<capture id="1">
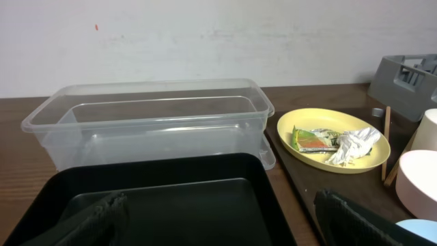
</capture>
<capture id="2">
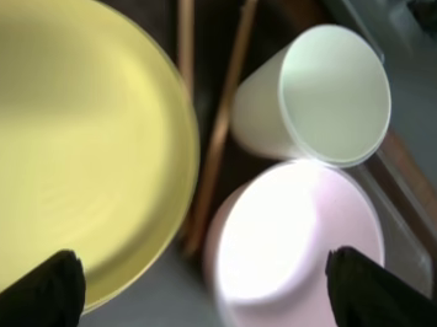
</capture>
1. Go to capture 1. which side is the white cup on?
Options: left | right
right
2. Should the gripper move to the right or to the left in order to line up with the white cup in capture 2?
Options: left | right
right
